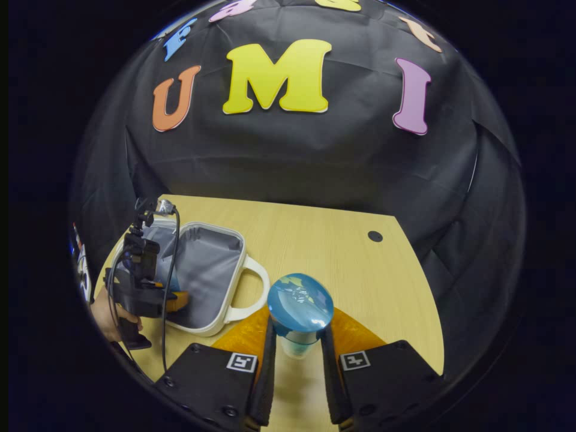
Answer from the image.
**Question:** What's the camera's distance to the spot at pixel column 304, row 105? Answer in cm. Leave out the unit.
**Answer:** 55.0

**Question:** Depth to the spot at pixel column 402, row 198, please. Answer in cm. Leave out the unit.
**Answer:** 70.1

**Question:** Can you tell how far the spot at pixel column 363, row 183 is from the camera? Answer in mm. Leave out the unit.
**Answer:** 692

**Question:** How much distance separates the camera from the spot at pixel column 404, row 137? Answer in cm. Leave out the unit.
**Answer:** 55.7

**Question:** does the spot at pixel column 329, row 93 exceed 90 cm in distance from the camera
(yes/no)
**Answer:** no

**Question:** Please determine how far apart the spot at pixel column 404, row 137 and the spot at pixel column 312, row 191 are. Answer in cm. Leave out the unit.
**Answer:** 41.7

